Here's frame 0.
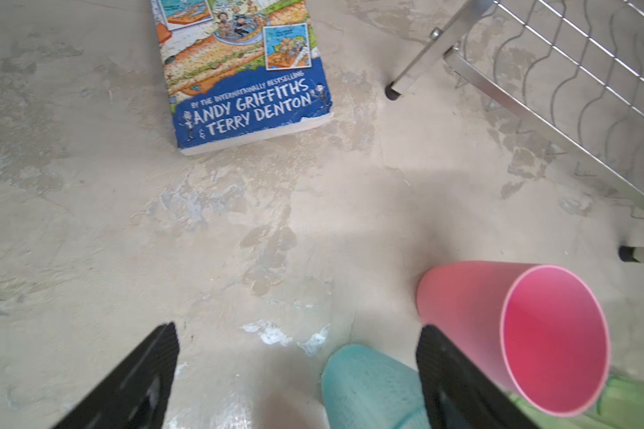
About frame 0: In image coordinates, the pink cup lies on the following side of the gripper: right.
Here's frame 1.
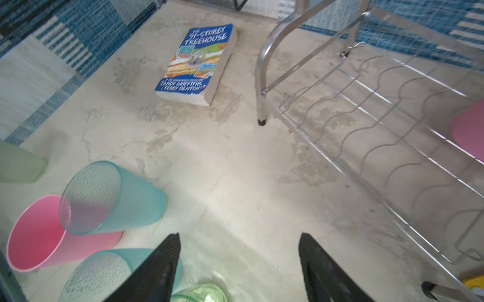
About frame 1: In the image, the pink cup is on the left.
